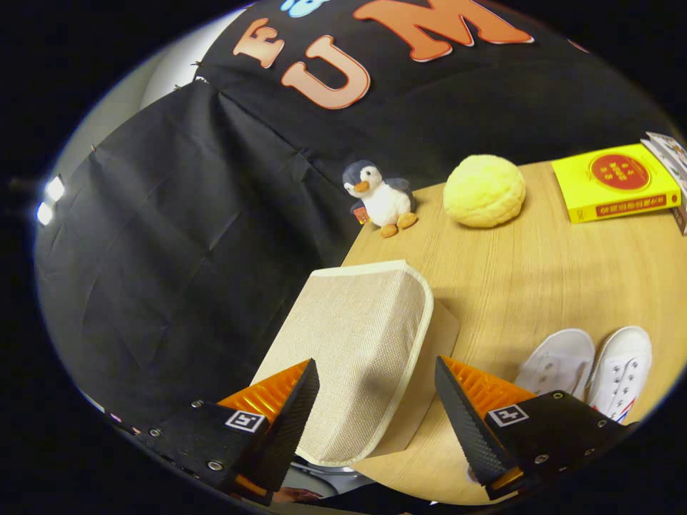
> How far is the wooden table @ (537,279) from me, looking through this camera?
10.3in.
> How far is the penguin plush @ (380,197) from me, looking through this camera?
21.9in.
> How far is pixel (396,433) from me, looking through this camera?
7.4in.
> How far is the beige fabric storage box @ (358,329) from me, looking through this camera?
8.6in.
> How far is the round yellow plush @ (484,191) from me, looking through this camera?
13.3in.
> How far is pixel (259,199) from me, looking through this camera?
35.4in.
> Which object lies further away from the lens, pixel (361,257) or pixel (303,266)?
Pixel (303,266).
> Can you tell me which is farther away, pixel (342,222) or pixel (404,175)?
Pixel (342,222).
